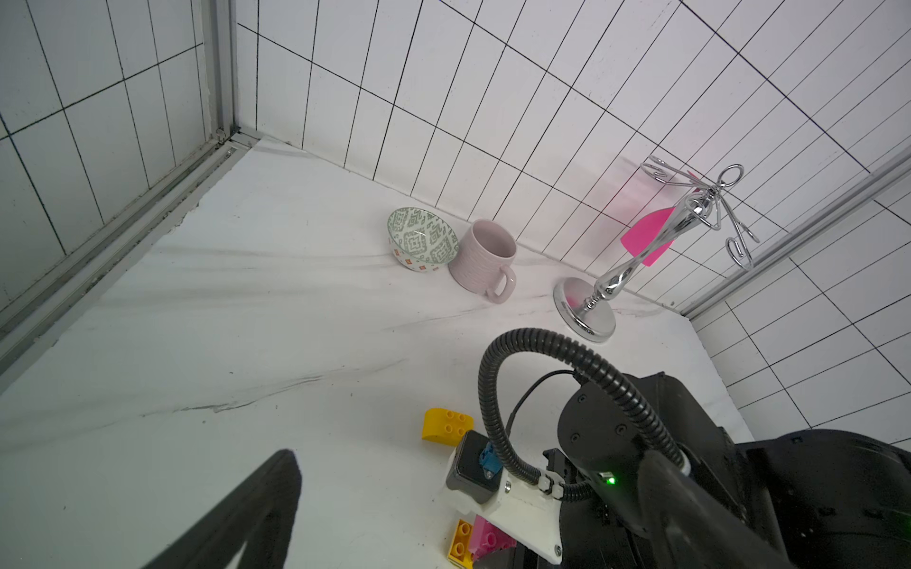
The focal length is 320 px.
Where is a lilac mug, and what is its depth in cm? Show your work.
Position in the image: (485, 255)
Edge pixels: (473, 292), (505, 229)
Apparent span = √((505 - 473)² + (292 - 229)²) = 71 px
Real span ≈ 11.5 cm
Distance = focal length · real span / apparent span = 320 · 11.5 / 71 = 51.8 cm
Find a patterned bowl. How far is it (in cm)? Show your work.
Position in the image: (422, 235)
Edge pixels: (387, 222), (452, 258)
Apparent span = √((452 - 387)² + (258 - 222)²) = 74 px
Real span ≈ 11.4 cm
Distance = focal length · real span / apparent span = 320 · 11.4 / 74 = 49.3 cm
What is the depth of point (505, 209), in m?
0.688
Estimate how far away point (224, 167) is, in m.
0.466
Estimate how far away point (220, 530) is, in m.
0.066
